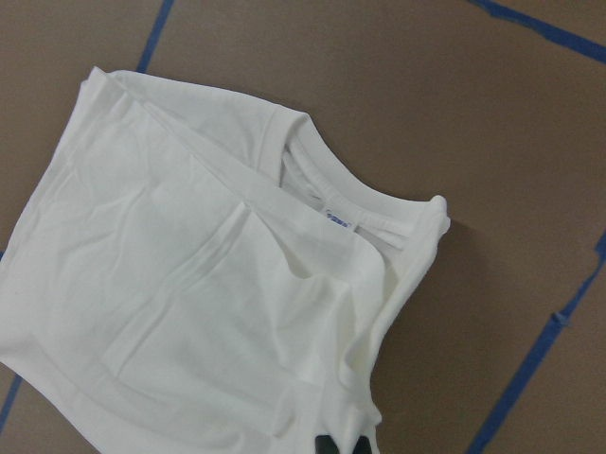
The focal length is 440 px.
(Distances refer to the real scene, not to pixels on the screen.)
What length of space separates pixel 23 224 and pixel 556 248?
1.412 ft

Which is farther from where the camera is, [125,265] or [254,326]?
[125,265]

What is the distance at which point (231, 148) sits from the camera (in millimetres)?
336

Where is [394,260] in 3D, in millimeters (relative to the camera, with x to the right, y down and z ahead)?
(60, 23, 293)

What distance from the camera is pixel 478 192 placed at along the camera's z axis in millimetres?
295

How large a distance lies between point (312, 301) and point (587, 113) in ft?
0.71

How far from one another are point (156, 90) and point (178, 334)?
196mm

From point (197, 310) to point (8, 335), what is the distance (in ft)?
0.64

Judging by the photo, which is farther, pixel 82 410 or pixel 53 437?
pixel 53 437

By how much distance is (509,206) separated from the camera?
29.1cm

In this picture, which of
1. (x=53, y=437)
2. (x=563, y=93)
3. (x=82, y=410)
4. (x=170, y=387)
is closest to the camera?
(x=563, y=93)

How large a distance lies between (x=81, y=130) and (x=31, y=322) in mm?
175

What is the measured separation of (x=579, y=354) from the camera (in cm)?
28.2

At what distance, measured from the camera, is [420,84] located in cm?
30.5

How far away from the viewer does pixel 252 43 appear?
1.108 feet

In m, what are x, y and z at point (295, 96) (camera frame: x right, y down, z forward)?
(-0.006, -0.097, 0.328)

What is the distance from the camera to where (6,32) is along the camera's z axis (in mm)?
407

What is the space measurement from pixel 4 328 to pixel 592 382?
46.9cm

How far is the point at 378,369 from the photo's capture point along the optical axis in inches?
12.47

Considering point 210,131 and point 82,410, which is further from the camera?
point 82,410

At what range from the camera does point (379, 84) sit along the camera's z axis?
31.2 centimetres

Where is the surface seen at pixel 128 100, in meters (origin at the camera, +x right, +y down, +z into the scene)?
(-0.145, -0.103, 0.361)

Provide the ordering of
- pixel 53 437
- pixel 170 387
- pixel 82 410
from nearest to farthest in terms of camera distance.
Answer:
1. pixel 170 387
2. pixel 82 410
3. pixel 53 437
